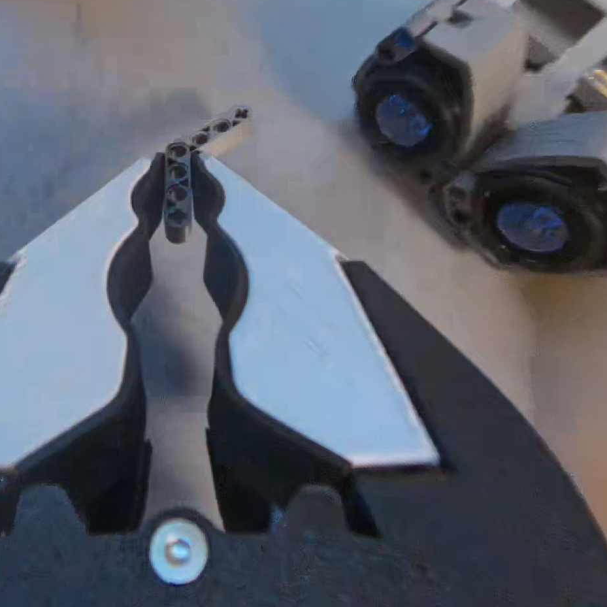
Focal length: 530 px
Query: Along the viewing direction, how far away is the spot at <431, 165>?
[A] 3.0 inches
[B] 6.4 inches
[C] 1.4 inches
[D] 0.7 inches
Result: [B]
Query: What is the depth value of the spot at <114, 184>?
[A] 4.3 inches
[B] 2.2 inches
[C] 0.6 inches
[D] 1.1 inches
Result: [A]
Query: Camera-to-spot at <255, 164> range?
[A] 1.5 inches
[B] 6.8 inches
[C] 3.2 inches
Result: [B]
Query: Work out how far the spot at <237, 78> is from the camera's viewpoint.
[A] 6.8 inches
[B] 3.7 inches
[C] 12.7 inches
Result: [A]
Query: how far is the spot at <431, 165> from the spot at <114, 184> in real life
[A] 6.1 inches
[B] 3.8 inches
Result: [B]
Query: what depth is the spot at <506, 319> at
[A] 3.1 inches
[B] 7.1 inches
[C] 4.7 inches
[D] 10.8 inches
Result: [B]
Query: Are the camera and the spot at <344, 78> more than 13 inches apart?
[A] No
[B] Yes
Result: [A]
